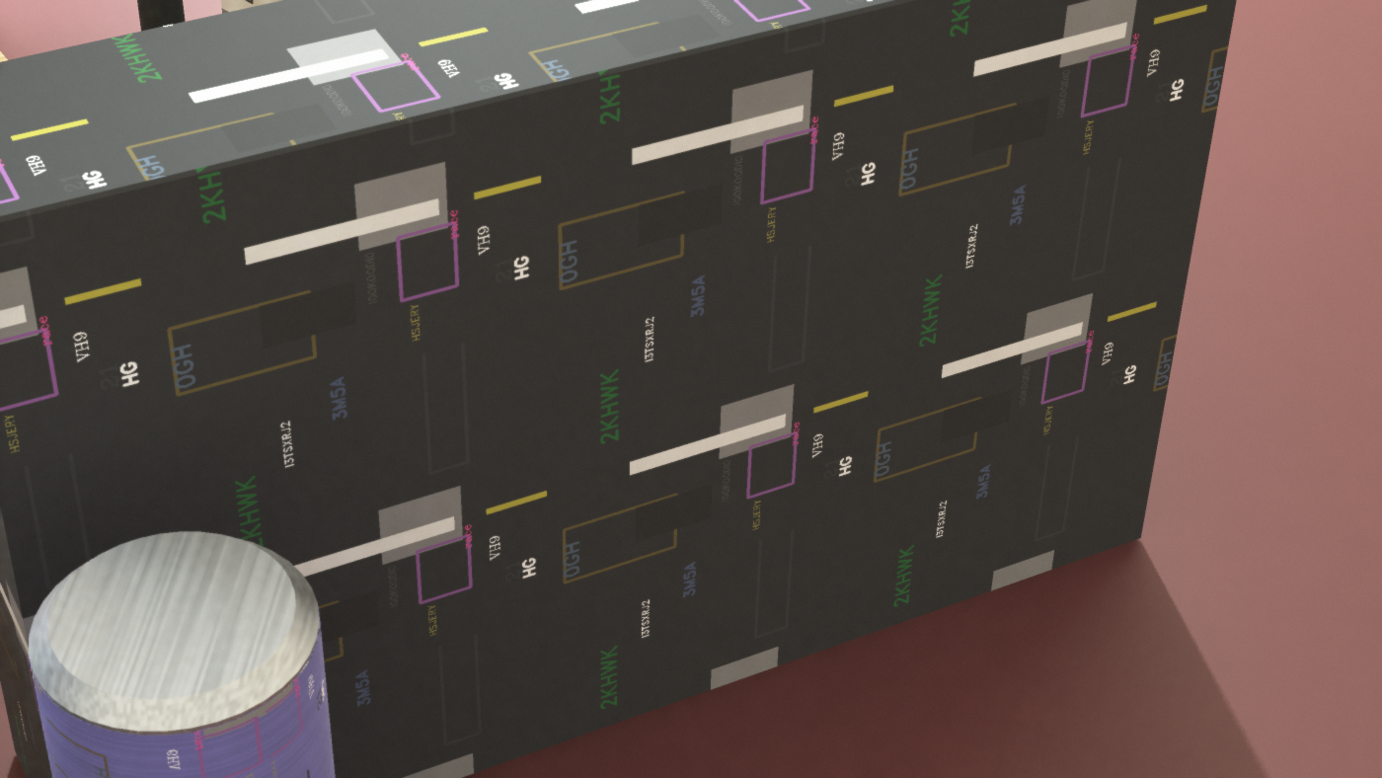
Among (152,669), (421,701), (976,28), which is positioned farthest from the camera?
(421,701)

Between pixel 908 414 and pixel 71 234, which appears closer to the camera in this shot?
pixel 71 234

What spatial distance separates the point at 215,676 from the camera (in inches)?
17.28

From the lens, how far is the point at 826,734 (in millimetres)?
617

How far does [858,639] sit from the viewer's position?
0.644m

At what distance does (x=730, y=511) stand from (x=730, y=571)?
0.064 feet

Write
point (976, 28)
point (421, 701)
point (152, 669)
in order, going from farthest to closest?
point (421, 701) > point (976, 28) > point (152, 669)

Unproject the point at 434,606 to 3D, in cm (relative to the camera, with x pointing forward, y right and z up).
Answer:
(56.3, -5.9, -5.0)

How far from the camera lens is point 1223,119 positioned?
854mm

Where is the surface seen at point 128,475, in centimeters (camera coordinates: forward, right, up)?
(50.1, -11.5, -1.8)

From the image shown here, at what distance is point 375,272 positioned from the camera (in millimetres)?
501

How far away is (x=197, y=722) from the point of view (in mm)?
435

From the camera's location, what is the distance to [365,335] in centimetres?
50.9

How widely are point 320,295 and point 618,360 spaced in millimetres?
78

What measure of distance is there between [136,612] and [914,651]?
0.249 metres

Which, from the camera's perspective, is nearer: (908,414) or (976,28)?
(976,28)

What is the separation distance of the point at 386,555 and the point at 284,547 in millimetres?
25

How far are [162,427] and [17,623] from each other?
0.060m

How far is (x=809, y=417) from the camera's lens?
23.10 inches

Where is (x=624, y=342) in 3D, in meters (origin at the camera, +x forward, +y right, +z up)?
(0.545, -0.015, 0.010)

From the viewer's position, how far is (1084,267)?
0.603 meters

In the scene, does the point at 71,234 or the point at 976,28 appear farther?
the point at 976,28

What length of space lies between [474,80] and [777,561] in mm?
169
